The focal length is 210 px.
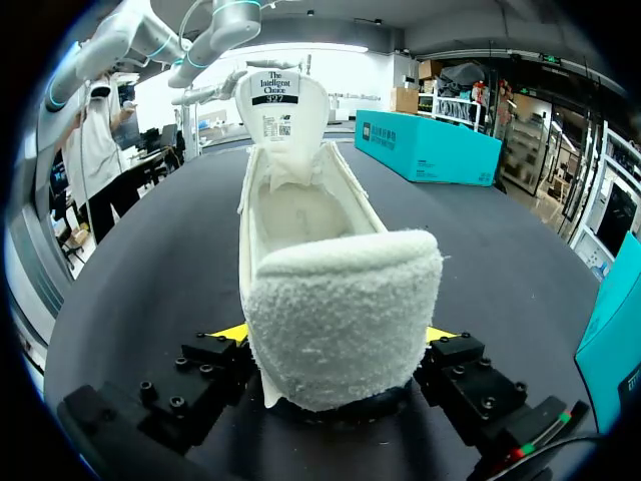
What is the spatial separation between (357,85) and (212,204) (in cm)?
473.6

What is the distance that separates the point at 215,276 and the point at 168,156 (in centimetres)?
249.2

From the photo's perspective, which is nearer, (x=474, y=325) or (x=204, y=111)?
(x=474, y=325)

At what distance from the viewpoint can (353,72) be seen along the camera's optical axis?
10.998ft

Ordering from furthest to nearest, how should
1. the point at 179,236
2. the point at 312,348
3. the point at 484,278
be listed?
the point at 179,236 > the point at 484,278 > the point at 312,348

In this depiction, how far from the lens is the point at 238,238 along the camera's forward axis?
23.3 cm

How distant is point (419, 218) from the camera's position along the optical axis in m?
0.281

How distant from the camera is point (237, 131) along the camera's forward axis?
57.51 inches

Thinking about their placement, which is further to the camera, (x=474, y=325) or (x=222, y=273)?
(x=222, y=273)

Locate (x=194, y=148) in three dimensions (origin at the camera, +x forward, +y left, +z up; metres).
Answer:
(1.570, 1.373, 0.965)

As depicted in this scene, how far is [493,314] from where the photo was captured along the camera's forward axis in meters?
0.148

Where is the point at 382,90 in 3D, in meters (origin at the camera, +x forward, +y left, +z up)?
(3.668, -1.065, 3.489)

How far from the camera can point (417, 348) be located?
62 millimetres

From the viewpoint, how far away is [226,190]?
0.358 meters

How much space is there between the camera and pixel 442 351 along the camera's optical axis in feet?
0.215

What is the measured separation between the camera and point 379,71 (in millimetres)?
3401

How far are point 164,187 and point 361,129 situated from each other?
24.24 inches

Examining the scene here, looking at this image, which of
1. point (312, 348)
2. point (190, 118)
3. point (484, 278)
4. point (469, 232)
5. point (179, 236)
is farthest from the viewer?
point (190, 118)

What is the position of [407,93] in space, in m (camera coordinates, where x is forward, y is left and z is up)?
(2.061, -0.935, 1.970)

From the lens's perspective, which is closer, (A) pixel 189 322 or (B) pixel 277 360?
(B) pixel 277 360

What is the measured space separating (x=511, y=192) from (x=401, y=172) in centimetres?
405.2

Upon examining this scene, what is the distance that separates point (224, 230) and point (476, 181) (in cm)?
56.7

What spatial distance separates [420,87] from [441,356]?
5478 mm
